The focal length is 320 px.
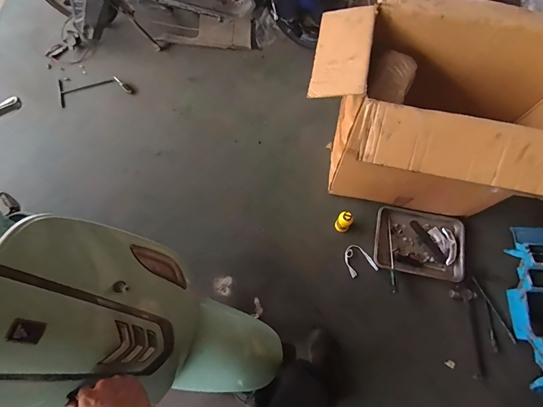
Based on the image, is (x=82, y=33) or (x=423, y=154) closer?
(x=423, y=154)

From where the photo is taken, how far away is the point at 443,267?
1338mm

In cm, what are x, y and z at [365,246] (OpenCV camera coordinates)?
(41.9, 19.1, 140.7)

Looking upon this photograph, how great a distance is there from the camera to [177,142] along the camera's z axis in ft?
5.051

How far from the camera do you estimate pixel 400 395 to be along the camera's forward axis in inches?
49.37

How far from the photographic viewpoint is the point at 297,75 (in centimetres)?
163.5

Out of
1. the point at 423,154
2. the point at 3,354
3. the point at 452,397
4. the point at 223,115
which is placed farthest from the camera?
the point at 223,115

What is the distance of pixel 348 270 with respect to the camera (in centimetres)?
138.9

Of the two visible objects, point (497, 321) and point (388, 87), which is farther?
point (497, 321)

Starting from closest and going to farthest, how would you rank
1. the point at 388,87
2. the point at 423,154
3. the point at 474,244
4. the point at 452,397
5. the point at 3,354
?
the point at 3,354
the point at 423,154
the point at 388,87
the point at 452,397
the point at 474,244

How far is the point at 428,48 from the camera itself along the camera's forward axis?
970mm

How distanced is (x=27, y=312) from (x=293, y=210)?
1152mm

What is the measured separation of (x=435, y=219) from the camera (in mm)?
1410

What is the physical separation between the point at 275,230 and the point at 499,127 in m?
0.975

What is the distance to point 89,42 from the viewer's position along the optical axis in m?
1.702

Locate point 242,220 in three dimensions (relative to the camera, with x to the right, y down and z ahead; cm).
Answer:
(-13.5, 8.1, 154.6)

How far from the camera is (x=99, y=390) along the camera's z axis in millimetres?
496

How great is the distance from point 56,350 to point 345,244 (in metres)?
1.133

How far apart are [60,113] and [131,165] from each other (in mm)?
461

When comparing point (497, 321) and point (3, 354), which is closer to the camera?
point (3, 354)

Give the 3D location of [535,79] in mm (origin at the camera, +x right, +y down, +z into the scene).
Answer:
(860, -402, 1014)

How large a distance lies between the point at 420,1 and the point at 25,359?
1252 mm

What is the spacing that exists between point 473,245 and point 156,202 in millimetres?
1427
